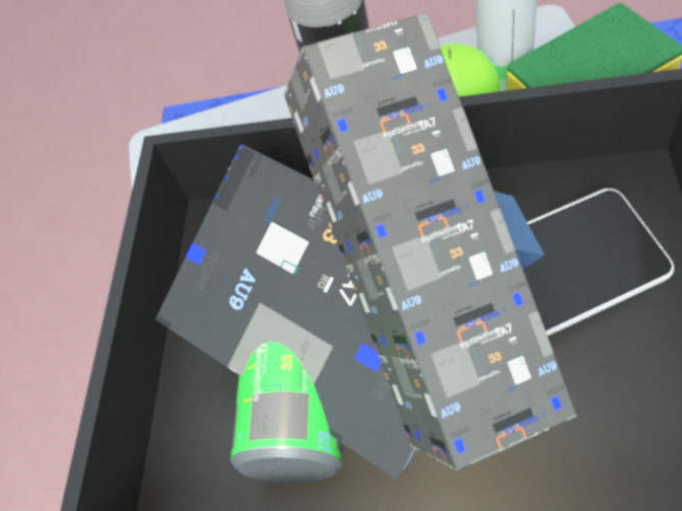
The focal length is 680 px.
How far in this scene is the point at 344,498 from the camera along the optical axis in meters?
0.42

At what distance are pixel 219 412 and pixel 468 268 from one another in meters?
0.23

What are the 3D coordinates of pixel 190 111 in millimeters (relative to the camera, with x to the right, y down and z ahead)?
(-142, -136, 636)

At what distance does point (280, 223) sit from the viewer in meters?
0.42

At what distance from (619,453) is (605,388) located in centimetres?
4.1

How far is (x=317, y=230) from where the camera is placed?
16.08 inches

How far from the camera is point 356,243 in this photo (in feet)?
1.11

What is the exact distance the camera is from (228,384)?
475mm

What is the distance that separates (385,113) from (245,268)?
0.499ft

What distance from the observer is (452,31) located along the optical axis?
78.73 inches

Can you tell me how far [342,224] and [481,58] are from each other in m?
0.23

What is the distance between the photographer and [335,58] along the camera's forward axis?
316mm

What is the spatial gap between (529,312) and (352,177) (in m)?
0.11

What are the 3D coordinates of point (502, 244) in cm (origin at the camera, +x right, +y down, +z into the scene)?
(7.7, -0.5, 32.4)

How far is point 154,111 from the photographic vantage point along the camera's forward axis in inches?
81.23

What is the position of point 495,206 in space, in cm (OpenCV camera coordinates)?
(7.4, -2.4, 32.6)

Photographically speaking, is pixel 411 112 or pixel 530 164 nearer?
pixel 411 112

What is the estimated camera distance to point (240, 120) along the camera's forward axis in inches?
24.25

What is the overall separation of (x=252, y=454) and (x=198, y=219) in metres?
0.24
